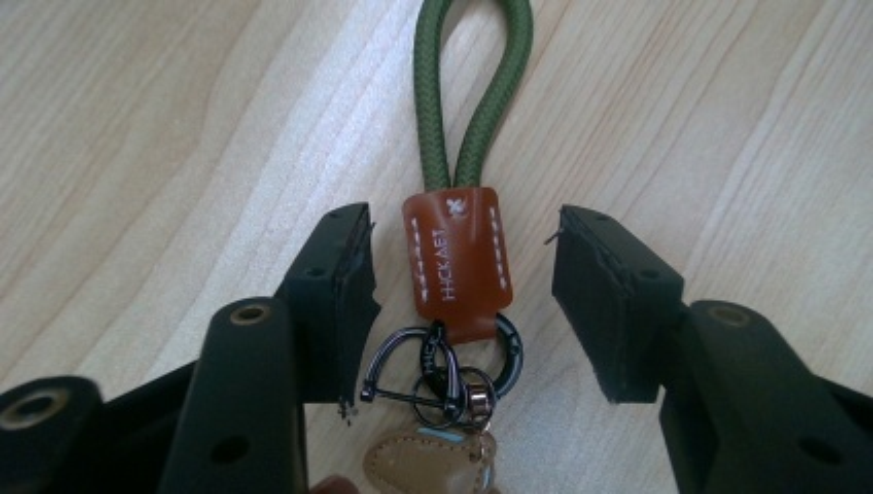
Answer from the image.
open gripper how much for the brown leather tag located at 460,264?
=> 2.4 cm or so.
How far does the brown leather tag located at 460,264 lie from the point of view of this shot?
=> 11.4 cm.
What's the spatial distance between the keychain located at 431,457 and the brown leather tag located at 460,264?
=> Just about 5.3 cm.
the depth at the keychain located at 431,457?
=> About 11.9 cm from the camera.
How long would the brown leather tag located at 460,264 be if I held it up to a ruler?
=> About 4.0 cm.
